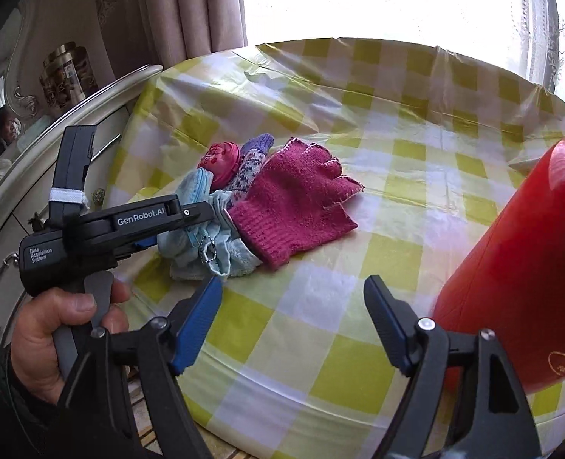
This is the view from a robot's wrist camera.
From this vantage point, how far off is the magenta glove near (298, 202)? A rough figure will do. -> Roughly 10 inches.
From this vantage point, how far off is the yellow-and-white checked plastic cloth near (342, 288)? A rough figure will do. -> Roughly 8 inches.
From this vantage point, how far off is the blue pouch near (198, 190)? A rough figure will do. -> Roughly 9 inches.
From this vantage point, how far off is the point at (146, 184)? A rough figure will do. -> Roughly 12 inches.
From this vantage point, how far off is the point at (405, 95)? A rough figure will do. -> Roughly 14 inches.
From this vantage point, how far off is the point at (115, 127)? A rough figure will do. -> Roughly 12 inches.
